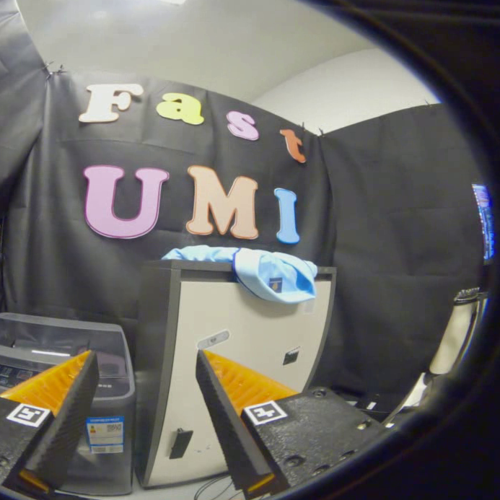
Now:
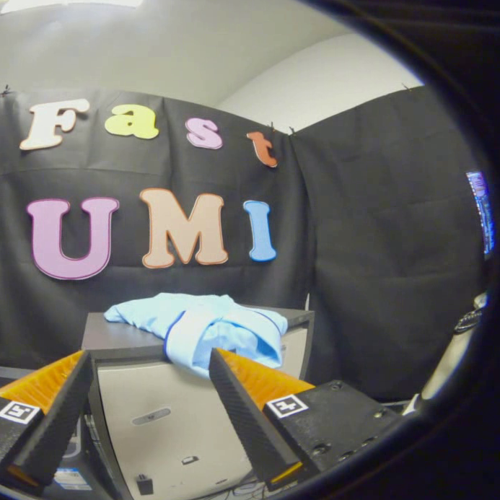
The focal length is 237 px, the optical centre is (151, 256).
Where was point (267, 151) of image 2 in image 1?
[297, 148]
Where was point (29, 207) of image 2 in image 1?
[86, 171]
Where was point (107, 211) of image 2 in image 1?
[158, 180]
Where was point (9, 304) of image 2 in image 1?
[55, 258]
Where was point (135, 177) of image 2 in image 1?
[183, 155]
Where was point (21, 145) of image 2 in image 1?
[79, 117]
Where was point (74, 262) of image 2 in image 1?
[124, 223]
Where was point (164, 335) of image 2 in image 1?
[231, 258]
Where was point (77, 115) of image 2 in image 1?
[132, 97]
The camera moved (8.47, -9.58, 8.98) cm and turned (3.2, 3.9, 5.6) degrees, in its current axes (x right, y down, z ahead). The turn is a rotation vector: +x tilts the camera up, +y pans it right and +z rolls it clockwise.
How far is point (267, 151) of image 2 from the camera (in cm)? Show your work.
In image 1: (297, 148)
Lens distortion: too large to triangulate
Depth by eye ≈ 108.7 cm
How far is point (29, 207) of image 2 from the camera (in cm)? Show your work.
In image 1: (86, 171)
Lens distortion: too large to triangulate
Depth by eye ≈ 70.9 cm
